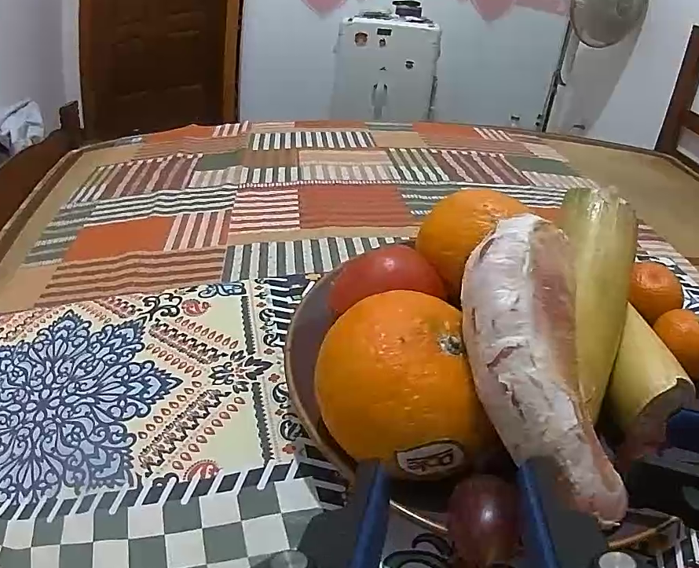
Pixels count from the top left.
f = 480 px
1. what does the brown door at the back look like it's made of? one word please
wood
2. How far away does the point at (481, 56) sit from the point where this was shot? Use millimeters. Digits only.
1951
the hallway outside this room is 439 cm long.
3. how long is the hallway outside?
439 cm
4. The point at (304, 564) or the point at (431, 494): which one is farther away from the camera?
point at (431, 494)
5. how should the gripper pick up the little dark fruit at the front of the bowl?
gently, so it doesn't get squashed
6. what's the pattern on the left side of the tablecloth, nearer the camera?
there's a big blue swirly floral design on a cream background.
7. Which has the lower depth value, the point at (118, 98) or the table located at (63, 394)?
table located at (63, 394)
